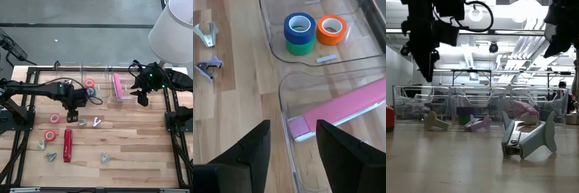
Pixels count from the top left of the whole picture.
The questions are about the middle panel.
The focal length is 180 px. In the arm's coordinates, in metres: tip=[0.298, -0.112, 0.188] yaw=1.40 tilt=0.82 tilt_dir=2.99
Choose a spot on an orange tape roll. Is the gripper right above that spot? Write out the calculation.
Orange tape roll: at (331, 28)
Spot straight below the gripper: (287, 161)
Gap right in the image ≈ 0.102 m
Gap up in the image ≈ 0.274 m
Image right, in the arm's axes = (cos(yaw), sin(yaw)) = (cos(1.40), sin(1.40)) = (0.170, 0.985)
Image up, in the arm's axes = (-sin(yaw), cos(yaw)) = (-0.985, 0.170)
Move = gap right · image right + gap up · image up = 0.102 · (0.170, 0.985) + 0.274 · (-0.985, 0.170) = (-0.253, 0.147) m
Goal = tip + move = (0.298, -0.112) + (-0.253, 0.147) = (0.045, 0.035) m
Distance to move = √((-0.253)² + 0.147²) = 0.293 m
Lined up (within 0.02 m)? 0.293 ≥ 0.02, so no
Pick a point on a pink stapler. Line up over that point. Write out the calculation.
Pink stapler: at (346, 107)
Spot straight below the gripper: (287, 161)
Gap right in the image ≈ 0.083 m
Gap up in the image ≈ 0.065 m
Image right, in the arm's axes = (cos(yaw), sin(yaw)) = (cos(1.40), sin(1.40)) = (0.170, 0.985)
Image up, in the arm's axes = (-sin(yaw), cos(yaw)) = (-0.985, 0.170)
Move = gap right · image right + gap up · image up = 0.083 · (0.170, 0.985) + 0.065 · (-0.985, 0.170) = (-0.050, 0.093) m
Goal = tip + move = (0.298, -0.112) + (-0.050, 0.093) = (0.248, -0.019) m
Distance to move = √((-0.050)² + 0.093²) = 0.106 m
Lined up to begin with (within 0.02 m)? 0.106 ≥ 0.02, so no
